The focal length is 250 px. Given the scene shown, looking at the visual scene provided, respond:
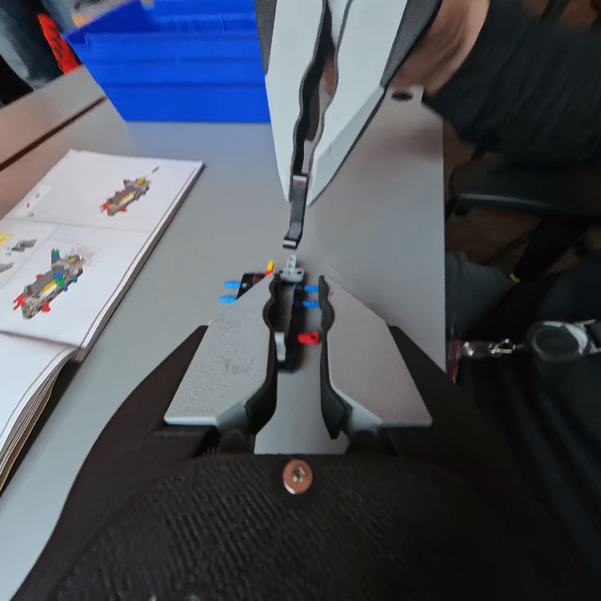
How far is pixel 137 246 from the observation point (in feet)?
0.842

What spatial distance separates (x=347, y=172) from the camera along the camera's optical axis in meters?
0.315

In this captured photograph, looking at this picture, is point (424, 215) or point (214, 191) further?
point (214, 191)

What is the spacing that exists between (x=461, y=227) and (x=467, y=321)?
3.620 feet

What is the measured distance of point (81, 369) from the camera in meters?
0.197

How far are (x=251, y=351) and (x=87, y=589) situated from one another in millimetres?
55

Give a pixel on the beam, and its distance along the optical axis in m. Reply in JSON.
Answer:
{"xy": [295, 214], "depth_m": 0.151}

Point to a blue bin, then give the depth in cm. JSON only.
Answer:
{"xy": [178, 65], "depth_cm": 33.3}

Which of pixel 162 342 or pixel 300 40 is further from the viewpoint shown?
pixel 162 342

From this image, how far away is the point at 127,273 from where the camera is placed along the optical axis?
0.241m

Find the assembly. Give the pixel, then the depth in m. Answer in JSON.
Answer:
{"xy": [294, 328], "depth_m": 0.198}

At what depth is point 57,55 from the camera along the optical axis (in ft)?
3.994

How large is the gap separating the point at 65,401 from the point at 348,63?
0.916 ft

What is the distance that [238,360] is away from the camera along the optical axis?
80mm

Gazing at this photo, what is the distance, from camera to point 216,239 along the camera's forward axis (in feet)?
0.867

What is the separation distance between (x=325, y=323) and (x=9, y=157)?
1.809 feet

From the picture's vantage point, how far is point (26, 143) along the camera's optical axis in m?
0.387

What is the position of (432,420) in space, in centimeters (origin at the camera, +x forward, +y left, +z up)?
(6.4, -3.3, -3.0)

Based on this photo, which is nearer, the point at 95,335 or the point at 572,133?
the point at 95,335

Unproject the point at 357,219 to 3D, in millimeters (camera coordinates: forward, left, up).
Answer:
(271, -62, 87)
